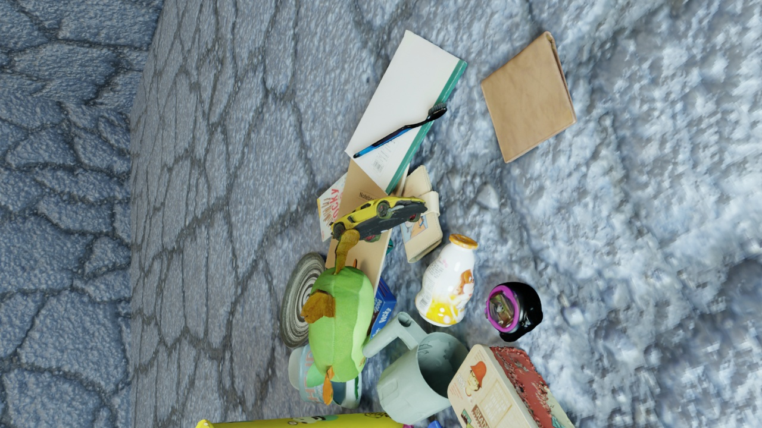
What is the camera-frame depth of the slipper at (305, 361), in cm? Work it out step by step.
Opposite edges: (288, 360), (360, 400)
Physical span across the view ≈ 13.6 cm
Span in pixels = √((360 − 288)² + (400 − 360)²) = 82 px
Focal length ≈ 550 px
Depth = focal length × physical span / span in pixels = 550 × 13.6 / 82 = 91.2 cm
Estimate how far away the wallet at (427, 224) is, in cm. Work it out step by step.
Opposite edges: (415, 169), (424, 256)
Physical span across the view ≈ 12.1 cm
Span in pixels = √((424 − 415)² + (256 − 169)²) = 87 px
Depth = focal length × physical span / span in pixels = 550 × 12.1 / 87 = 76.5 cm
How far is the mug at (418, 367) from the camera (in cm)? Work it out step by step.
Opposite edges: (362, 348), (447, 389)
Physical span across the view ≈ 11.5 cm
Span in pixels = √((447 − 362)² + (389 − 348)²) = 94 px
Depth = focal length × physical span / span in pixels = 550 × 11.5 / 94 = 67.3 cm
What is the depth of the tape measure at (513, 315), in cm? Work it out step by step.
Opposite edges: (497, 285), (530, 331)
Physical span across the view ≈ 6.1 cm
Span in pixels = √((530 − 497)² + (331 − 285)²) = 57 px
Depth = focal length × physical span / span in pixels = 550 × 6.1 / 57 = 58.9 cm
